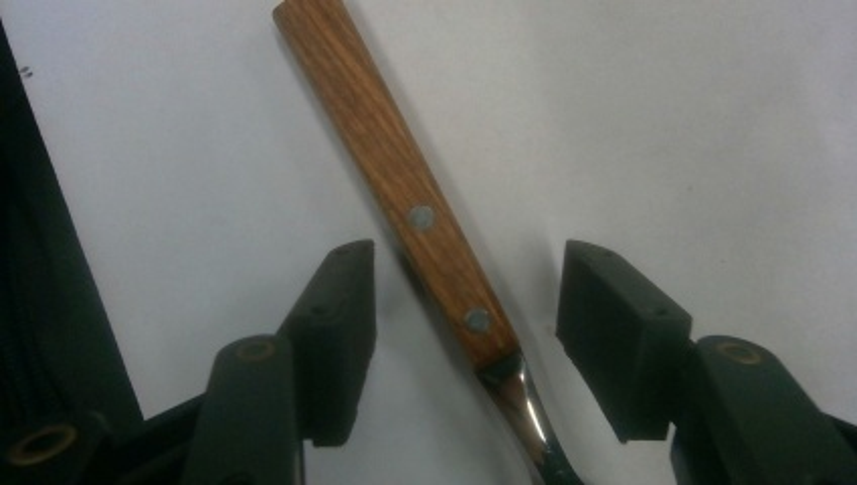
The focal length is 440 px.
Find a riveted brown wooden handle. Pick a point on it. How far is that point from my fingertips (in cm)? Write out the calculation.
Where the fingertips would meet: pixel (462, 268), depth ≈ 11.2 cm
Riveted brown wooden handle: pixel (314, 21), depth ≈ 10.1 cm
Ahead = object depth - fingertip depth = 10.1 - 11.2 = -1.1 cm
Right of the fingertips ≈ -3.5 cm
Down from the fingertips ≈ -5.8 cm
Straight-line distance = sqrt(ahead^2 + right^2 + down^2) = sqrt((-1.1)^2 + (-3.5)^2 + (-5.8)^2) = 6.9 cm
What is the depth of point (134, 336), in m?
0.115
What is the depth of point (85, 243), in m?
0.114
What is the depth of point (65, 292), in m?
0.114
